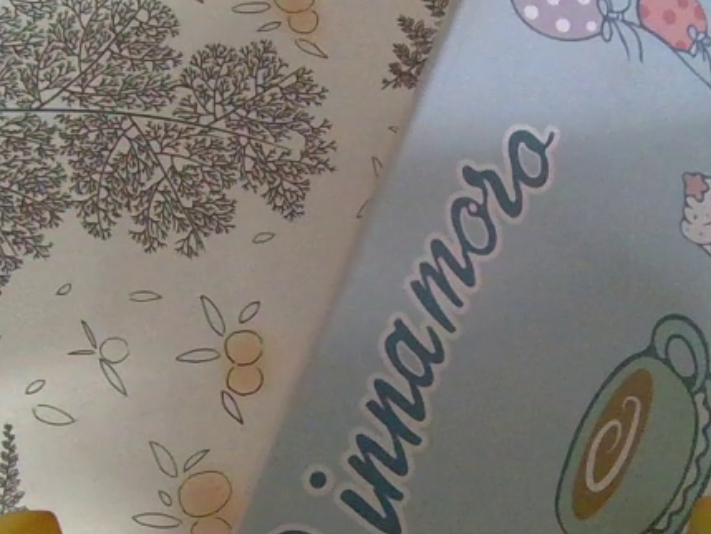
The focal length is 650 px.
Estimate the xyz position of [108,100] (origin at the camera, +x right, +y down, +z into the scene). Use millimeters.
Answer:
(-64, -43, 170)

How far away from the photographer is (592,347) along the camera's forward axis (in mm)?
97

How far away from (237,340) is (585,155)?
9.8 centimetres

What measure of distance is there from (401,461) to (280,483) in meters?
0.017

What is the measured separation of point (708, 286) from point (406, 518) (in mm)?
60

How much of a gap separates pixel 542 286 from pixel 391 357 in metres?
0.026

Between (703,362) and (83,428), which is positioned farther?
(83,428)

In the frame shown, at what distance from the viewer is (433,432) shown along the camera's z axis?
0.300 ft

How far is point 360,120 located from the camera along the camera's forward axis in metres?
0.178

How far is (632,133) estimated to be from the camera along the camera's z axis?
0.103m

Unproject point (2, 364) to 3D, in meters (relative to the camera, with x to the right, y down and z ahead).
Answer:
(-0.086, 0.024, 0.156)

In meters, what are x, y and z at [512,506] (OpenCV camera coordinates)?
(0.023, 0.035, 0.091)

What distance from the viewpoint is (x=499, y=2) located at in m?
0.104

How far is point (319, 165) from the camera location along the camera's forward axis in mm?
175

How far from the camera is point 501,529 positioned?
91mm

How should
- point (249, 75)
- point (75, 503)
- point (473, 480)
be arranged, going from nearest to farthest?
point (473, 480) → point (75, 503) → point (249, 75)

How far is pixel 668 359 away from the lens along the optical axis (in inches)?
3.86

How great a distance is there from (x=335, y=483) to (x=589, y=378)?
0.134ft

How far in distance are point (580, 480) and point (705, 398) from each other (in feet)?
0.079

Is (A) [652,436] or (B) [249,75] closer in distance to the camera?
(A) [652,436]

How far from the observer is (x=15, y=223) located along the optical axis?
0.531 ft

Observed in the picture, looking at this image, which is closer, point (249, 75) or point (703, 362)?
point (703, 362)

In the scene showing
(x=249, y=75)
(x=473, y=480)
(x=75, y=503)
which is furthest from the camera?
(x=249, y=75)
